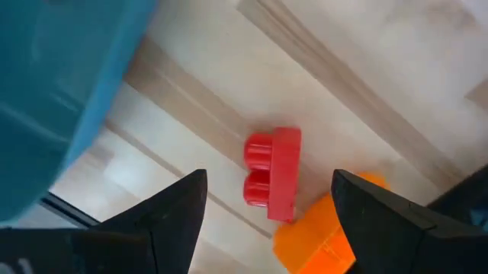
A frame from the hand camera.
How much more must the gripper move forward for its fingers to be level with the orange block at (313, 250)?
3.6 centimeters

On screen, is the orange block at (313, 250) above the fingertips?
no

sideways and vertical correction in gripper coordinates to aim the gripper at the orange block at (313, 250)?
3.5 centimeters right, 7.8 centimeters down

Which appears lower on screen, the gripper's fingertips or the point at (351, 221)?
the point at (351, 221)

